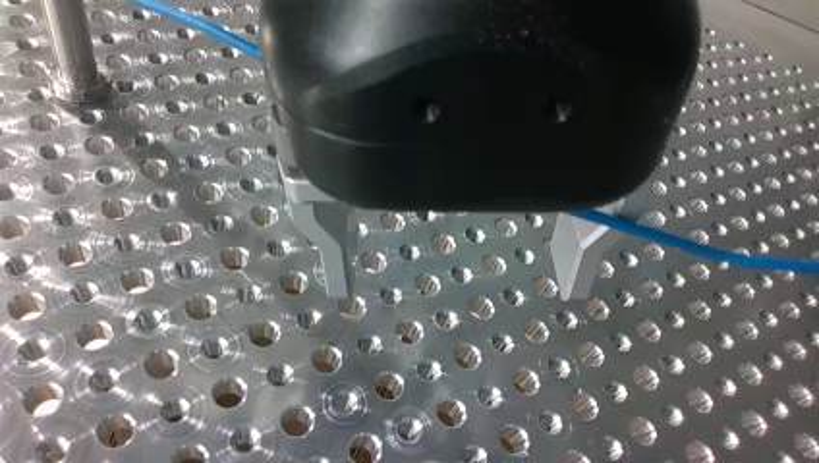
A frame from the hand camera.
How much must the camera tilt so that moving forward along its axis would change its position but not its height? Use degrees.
49 deg.
